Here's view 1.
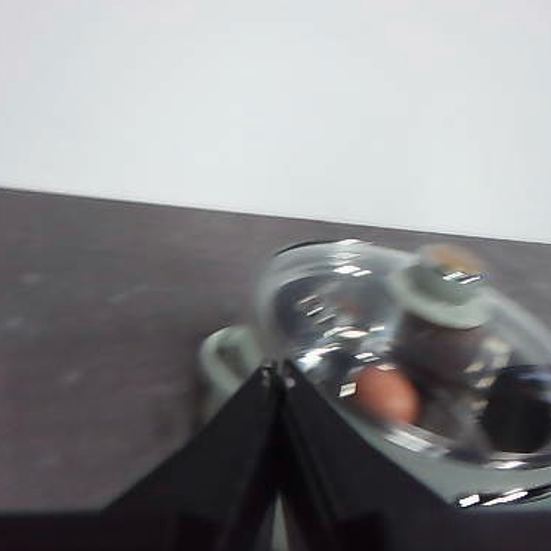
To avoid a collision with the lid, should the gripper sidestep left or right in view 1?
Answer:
Left
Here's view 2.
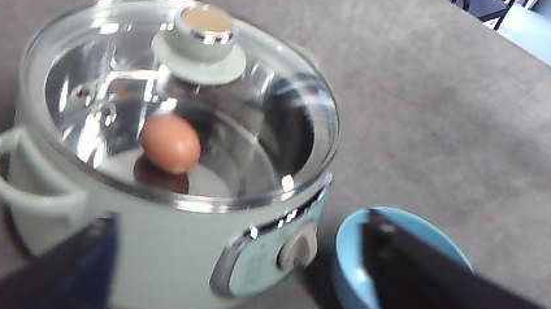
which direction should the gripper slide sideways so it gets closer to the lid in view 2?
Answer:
Left
